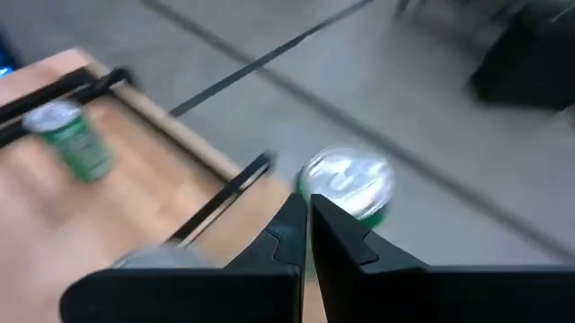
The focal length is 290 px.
To fit around the green Sprite can at <57, 120>, the fingers should spread 5.6 cm.
The green Sprite can at <57, 120> lies at roughly 38.3 cm from the camera.
